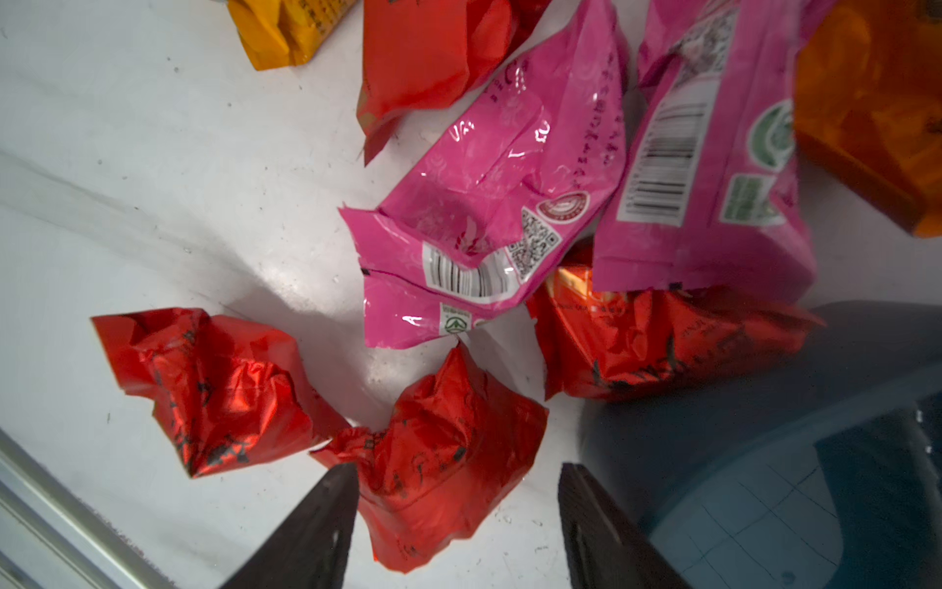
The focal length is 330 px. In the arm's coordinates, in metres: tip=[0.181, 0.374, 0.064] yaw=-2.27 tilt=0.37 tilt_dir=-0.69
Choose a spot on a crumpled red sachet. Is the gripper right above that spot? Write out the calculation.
Crumpled red sachet: at (448, 434)
Where the gripper would land: (463, 465)
Gap right in the picture ≈ -0.006 m
Gap up in the picture ≈ 0.007 m
Picture right, in the arm's axes = (cos(yaw), sin(yaw)) = (cos(-2.27), sin(-2.27)) = (-0.644, -0.765)
Picture up, in the arm's axes = (-sin(yaw), cos(yaw)) = (0.765, -0.644)
Move = gap right * picture right + gap up * picture up = -0.006 * (-0.644, -0.765) + 0.007 * (0.765, -0.644) = (0.009, 0.000) m
New position = tip + move = (0.181, 0.374) + (0.009, 0.000) = (0.190, 0.374) m
Distance to move = sqrt(0.009^2 + 0.000^2) = 0.009 m
Lined up (within 0.02 m)? 0.009 < 0.02, so yes
